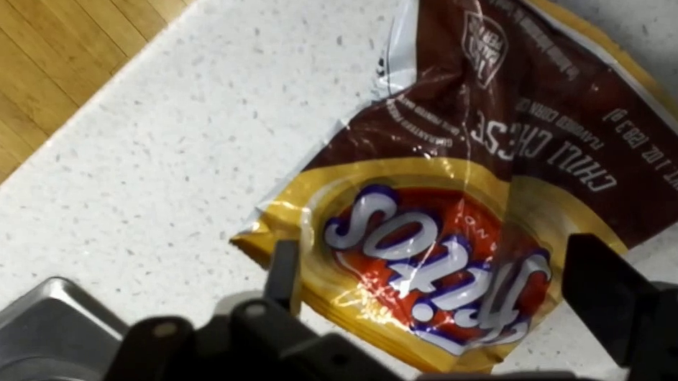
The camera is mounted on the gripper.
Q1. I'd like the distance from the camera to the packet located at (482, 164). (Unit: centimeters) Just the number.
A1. 14.9

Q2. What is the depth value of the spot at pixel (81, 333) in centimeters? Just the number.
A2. 25.0

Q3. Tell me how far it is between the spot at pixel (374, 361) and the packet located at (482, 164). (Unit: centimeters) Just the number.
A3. 7.5

